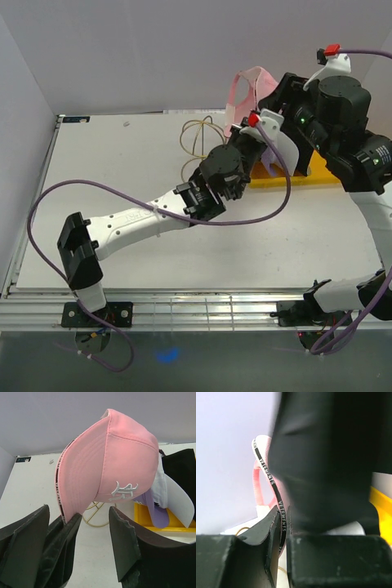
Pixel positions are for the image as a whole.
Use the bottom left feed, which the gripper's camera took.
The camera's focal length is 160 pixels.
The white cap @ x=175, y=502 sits 41.9 cm from the camera.
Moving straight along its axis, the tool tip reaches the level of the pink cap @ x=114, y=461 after 9.3 cm.
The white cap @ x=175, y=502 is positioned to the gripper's right.
